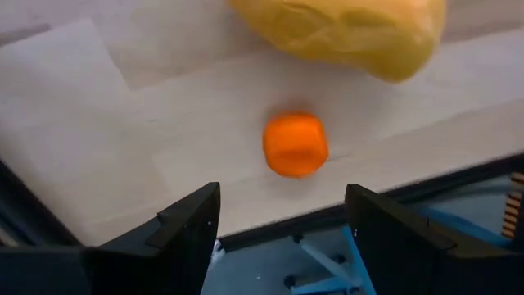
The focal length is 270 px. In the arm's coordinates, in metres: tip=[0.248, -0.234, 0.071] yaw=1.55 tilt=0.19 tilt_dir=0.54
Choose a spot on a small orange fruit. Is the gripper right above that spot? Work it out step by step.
Small orange fruit: pixel (295, 143)
Spot straight below the gripper: (267, 123)
Offset right in the image ≈ 0.015 m
Offset up in the image ≈ -0.008 m
Image right, in the arm's axes = (cos(yaw), sin(yaw)) = (cos(1.55), sin(1.55)) = (0.021, 1.000)
Image up, in the arm's axes = (-sin(yaw), cos(yaw)) = (-1.000, 0.021)
Move = offset right * image right + offset up * image up = 0.015 * (0.021, 1.000) + (-0.008) * (-1.000, 0.021) = (0.008, 0.015) m
Target = tip + move = (0.248, -0.234) + (0.008, 0.015) = (0.256, -0.219) m
Length of the move = sqrt(0.008^2 + 0.015^2) = 0.017 m
Lined up (within 0.02 m)? 0.017 < 0.02, so yes
